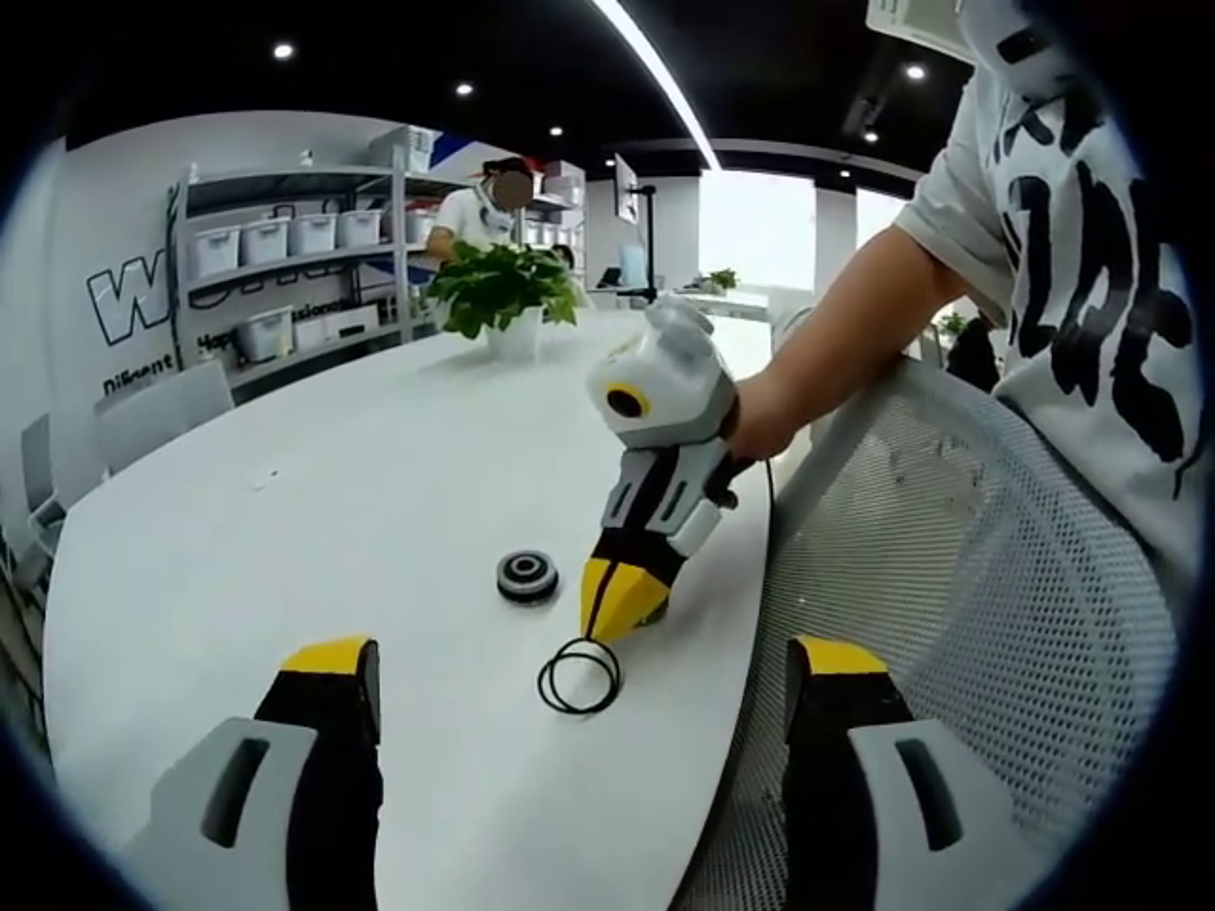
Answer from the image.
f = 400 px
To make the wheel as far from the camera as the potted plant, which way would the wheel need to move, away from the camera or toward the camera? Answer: Away from the camera
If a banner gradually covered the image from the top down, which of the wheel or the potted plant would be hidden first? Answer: The potted plant
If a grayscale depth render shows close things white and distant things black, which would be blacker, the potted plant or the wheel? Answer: The potted plant
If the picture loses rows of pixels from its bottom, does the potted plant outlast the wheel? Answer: Yes
